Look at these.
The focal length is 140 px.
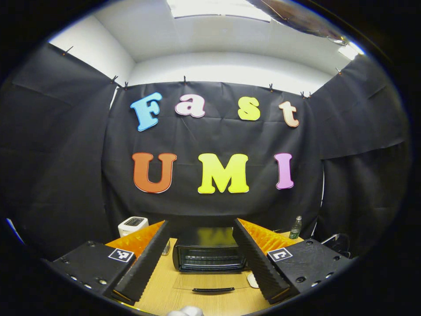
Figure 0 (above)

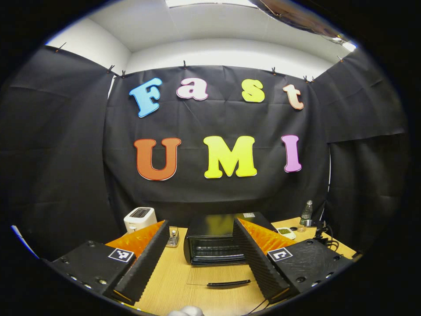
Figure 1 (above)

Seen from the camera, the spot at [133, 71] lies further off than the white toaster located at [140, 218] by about 15 in.
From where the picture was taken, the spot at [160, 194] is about 30 in away.
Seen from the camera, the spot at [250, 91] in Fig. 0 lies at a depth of 40 in.
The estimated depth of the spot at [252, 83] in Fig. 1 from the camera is 35 in.
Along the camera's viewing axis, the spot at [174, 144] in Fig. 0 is 34 in out.
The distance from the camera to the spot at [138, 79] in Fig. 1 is 33 in.
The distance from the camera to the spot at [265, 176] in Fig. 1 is 32 in.
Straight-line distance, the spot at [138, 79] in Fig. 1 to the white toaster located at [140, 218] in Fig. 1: 42 in.
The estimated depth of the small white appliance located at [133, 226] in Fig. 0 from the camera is 21 in.
